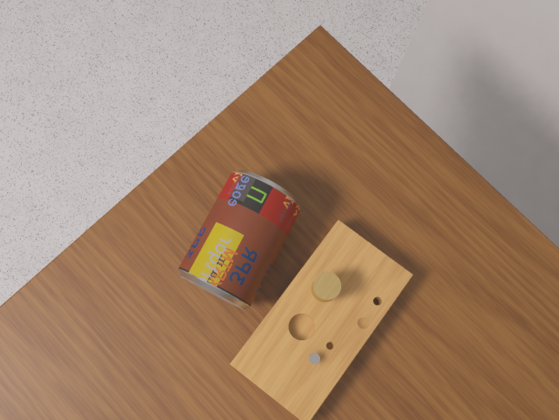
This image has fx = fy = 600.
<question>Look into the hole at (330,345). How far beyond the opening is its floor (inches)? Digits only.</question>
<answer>0.3</answer>
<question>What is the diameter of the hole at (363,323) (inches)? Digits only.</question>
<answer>0.4</answer>
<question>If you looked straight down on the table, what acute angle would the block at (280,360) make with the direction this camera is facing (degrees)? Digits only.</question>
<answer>35</answer>
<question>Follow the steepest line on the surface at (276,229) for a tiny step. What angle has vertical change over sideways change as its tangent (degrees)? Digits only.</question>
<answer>50</answer>
